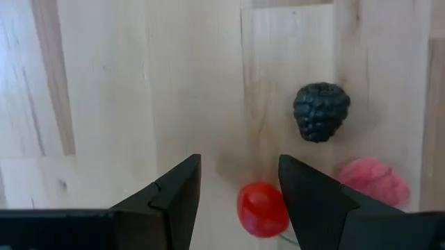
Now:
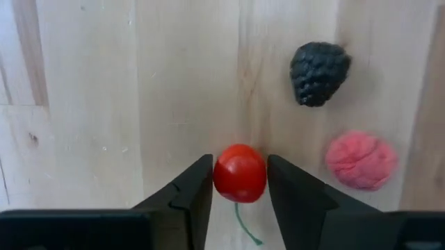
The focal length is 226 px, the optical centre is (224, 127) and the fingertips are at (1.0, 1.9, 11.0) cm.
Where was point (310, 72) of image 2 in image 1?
[311, 114]
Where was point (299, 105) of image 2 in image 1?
[305, 141]
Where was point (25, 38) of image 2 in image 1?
[56, 97]
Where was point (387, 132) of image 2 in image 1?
[395, 161]
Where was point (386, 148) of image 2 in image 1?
[396, 176]
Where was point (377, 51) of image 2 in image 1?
[376, 86]
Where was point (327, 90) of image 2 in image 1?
[330, 129]
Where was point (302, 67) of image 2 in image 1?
[304, 108]
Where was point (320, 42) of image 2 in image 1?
[319, 83]
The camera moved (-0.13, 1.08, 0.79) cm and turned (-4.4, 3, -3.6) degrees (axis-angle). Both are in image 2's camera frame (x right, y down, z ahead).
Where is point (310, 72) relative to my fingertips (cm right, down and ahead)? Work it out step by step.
Match in image 1: (311, 114)
Lens distortion: small
Corrected for the turn = (311, 114) rotated by (4.4, -3, 3.6) degrees = (299, 102)
Shift in y = 102 - 72 = 30 px
Pixels from centre = 102 - 127 = -25 px
Depth = (focal length * move down - pixels from centre * move ahead) / shift = (226 * 1.08 - (-25) * 0.79) / 30 = (244.08 - (-19.75)) / 30 = 263.83 / 30 = 8.8 cm
Right of the camera = (x - centre x) * depth / focal length = (310 - 224) * 8.8 / 226 = 3.3 cm
Down from the camera = (y - centre y) * depth / focal length = (72 - 127) * 8.8 / 226 = -2.1 cm
From the fingertips = (right, down, depth) - fingertips = (3.3, -2.1, 8.8) - (1.0, 1.9, 11.0) = (2.3, -4.0, -2.2) cm
Between the fingers? no
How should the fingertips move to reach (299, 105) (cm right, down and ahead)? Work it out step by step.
Match in image 1: (305, 141)
Lens distortion: small
Corrected for the turn = (305, 141) rotated by (4.4, -3, 3.6) degrees = (291, 128)
Shift in y = 128 - 105 = 23 px
Pixels from centre = 128 - 127 = 1 px
Depth = (focal length * move down - pixels from centre * move ahead) / shift = (226 * 1.08 - 1 * 0.79) / 23 = (244.08 - 0.79) / 23 = 243.29 / 23 = 10.6 cm
Right of the camera = (x - centre x) * depth / focal length = (299 - 224) * 10.6 / 226 = 3.5 cm
Down from the camera = (y - centre y) * depth / focal length = (105 - 127) * 10.6 / 226 = -1.0 cm
From the fingertips = (right, down, depth) - fingertips = (3.5, -1.0, 10.6) - (1.0, 1.9, 11.0) = (2.5, -2.9, -0.4) cm
Between the fingers? no
